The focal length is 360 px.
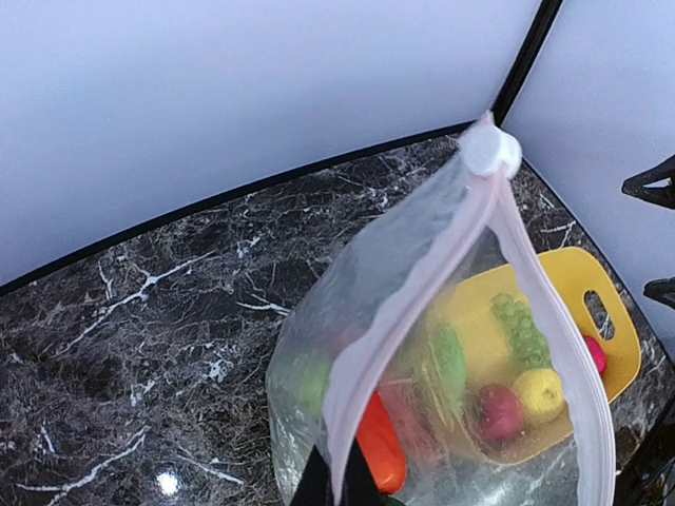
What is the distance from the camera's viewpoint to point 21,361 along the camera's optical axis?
377 millimetres

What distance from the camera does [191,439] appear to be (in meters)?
0.370

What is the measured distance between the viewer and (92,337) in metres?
0.414

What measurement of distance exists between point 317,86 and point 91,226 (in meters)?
0.404

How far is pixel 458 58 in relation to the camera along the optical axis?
573 millimetres

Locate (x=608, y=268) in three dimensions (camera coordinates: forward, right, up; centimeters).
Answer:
(56.8, 55.2, -2.7)

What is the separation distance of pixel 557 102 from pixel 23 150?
0.935m

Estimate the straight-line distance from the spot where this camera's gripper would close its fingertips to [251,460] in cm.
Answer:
34.2

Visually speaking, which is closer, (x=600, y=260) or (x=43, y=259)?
(x=43, y=259)

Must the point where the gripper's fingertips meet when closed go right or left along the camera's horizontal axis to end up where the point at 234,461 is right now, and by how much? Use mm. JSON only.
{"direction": "left", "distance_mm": 26}

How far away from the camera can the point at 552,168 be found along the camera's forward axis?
0.698 m

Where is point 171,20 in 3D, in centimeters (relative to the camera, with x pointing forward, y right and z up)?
(31.4, -17.2, 25.7)

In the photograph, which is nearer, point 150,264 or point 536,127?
point 150,264

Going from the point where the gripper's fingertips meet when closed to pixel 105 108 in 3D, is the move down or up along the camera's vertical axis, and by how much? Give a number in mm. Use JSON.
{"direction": "up", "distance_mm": 231}

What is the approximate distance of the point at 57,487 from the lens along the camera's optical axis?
0.303m

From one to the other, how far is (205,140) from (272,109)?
10.8cm

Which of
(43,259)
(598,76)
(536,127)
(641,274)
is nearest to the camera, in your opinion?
(43,259)

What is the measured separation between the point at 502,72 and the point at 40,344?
0.993 metres

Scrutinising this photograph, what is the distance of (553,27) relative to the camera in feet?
1.782

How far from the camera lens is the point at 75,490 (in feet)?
1.007

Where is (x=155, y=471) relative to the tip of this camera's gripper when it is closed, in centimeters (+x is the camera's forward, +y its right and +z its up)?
(25.0, -20.8, -20.4)

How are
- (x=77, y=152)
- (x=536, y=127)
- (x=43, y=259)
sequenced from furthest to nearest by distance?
(x=536, y=127)
(x=43, y=259)
(x=77, y=152)

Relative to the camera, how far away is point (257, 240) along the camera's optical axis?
0.520m

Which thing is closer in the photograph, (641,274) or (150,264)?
(150,264)

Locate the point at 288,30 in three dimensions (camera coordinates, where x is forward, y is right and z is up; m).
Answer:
(0.397, -0.051, 0.284)

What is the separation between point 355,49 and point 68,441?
0.669 metres

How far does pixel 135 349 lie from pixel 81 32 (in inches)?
15.23
